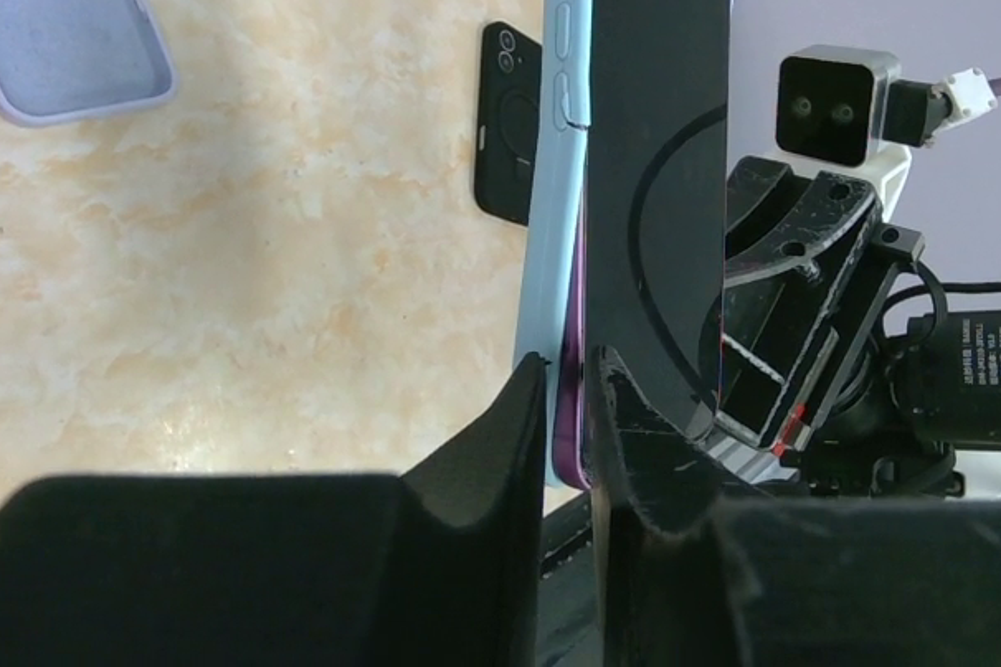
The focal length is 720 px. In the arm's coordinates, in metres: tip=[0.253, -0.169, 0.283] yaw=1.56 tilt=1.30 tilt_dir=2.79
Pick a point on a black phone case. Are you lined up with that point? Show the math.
Black phone case: pixel (509, 81)
Where the gripper would land if lowered vertically: (100, 415)
Error right in the picture ≈ 0.231 m
Error up in the picture ≈ 0.263 m
Picture right, in the arm's axes = (cos(yaw), sin(yaw)) = (cos(1.56), sin(1.56)) = (0.011, 1.000)
Picture up, in the arm's axes = (-sin(yaw), cos(yaw)) = (-1.000, 0.011)
Move = error right · picture right + error up · picture up = 0.231 · (0.011, 1.000) + 0.263 · (-1.000, 0.011) = (-0.260, 0.234) m
Goal = tip + move = (0.253, -0.169) + (-0.260, 0.234) = (-0.007, 0.065) m
Length of the move = √((-0.260)² + 0.234²) = 0.350 m
Lined up (within 0.02 m)? 0.350 ≥ 0.02, so no
